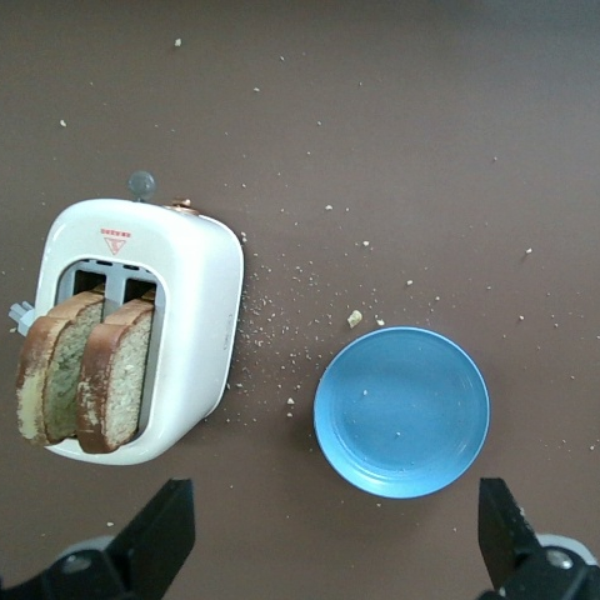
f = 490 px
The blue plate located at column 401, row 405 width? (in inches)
~7.7 inches
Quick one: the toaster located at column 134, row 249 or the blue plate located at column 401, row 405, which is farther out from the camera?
the blue plate
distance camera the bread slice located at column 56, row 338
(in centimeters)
~33.0 centimeters
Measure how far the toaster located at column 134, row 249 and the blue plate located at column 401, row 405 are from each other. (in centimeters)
~32.8 centimeters
